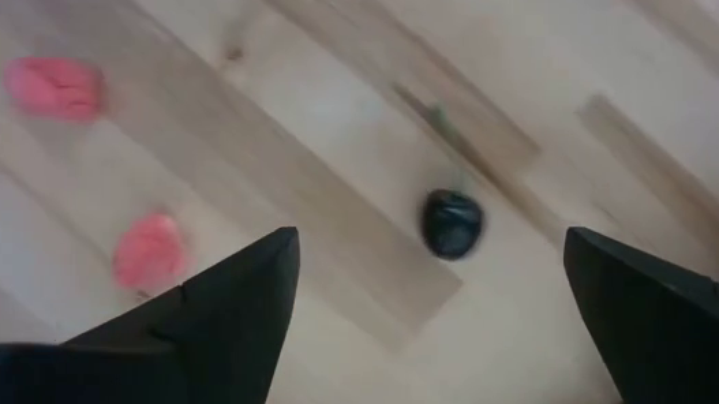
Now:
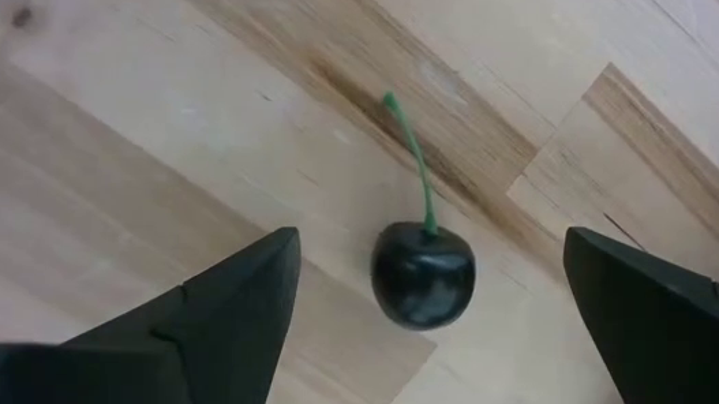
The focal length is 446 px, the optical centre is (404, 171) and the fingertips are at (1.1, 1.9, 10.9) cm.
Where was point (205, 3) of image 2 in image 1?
[333, 48]
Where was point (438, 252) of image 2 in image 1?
[460, 206]
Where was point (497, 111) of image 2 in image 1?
[512, 121]
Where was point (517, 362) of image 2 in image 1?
[520, 301]
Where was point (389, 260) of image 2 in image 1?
[430, 211]
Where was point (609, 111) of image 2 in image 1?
[596, 127]
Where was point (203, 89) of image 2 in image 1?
[328, 99]
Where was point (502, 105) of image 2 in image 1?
[517, 117]
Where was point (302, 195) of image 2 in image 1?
[380, 168]
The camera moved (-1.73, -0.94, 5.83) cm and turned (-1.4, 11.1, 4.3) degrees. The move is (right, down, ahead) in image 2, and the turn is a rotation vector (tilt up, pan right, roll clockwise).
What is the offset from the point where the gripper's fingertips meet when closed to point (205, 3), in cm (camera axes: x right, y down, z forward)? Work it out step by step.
Match in image 1: (333, 48)
Lens distortion: small
Corrected for the turn = (333, 48) rotated by (1.4, -11.1, -4.3) degrees = (229, 39)
Parallax in y = 39 − 3 = 36 px
Pixels from centre = 39 − 171 = -132 px
Depth = (focal length × move down − pixels from centre × move ahead) / parallax = (446 × (-0.94) − (-132) × 5.83) / 36 = (-419.24 − (-769.56)) / 36 = 350.32 / 36 = 9.7 cm
Right of the camera = (x − centre x) × depth / focal length = (205 − 404) × 9.7 / 446 = -4.3 cm
Down from the camera = (y − centre y) × depth / focal length = (3 − 171) × 9.7 / 446 = -3.7 cm
Offset = (right, down, depth) − fingertips = (-4.3, -3.7, 9.7) − (1.1, 1.9, 10.9) = (-5.4, -5.6, -1.2) cm
Between the fingers? no
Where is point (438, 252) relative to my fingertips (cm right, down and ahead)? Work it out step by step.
Match in image 1: (460, 206)
Lens distortion: small
Corrected for the turn = (460, 206) rotated by (1.4, -11.1, -4.3) degrees = (375, 194)
Parallax in x = 375 − 438 = -63 px
Pixels from centre = 375 − 404 = -29 px
Depth = (focal length × move right − pixels from centre × move ahead) / parallax = (446 × (-1.73) − (-29) × 5.83) / (-63) = (-771.58 − (-169.07)) / (-63) = -602.51 / (-63) = 9.6 cm
Right of the camera = (x − centre x) × depth / focal length = (438 − 404) × 9.6 / 446 = 0.7 cm
Down from the camera = (y − centre y) × depth / focal length = (252 − 171) × 9.6 / 446 = 1.7 cm
Offset = (right, down, depth) − fingertips = (0.7, 1.7, 9.6) − (1.1, 1.9, 10.9) = (-0.4, -0.2, -1.3) cm
Between the fingers? yes
